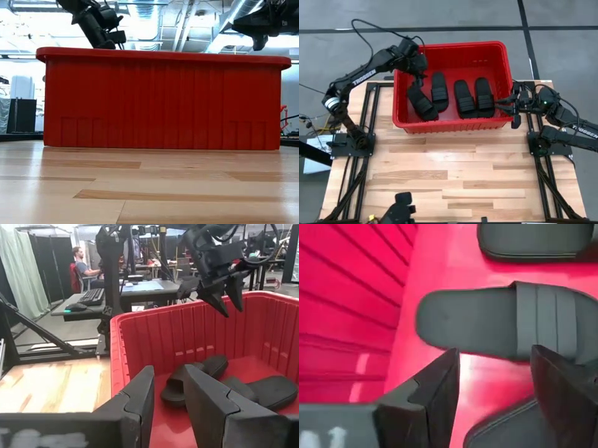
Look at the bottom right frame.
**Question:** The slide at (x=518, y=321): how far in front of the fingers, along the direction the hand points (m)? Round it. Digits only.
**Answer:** 0.14

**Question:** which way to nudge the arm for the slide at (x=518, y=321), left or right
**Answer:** right

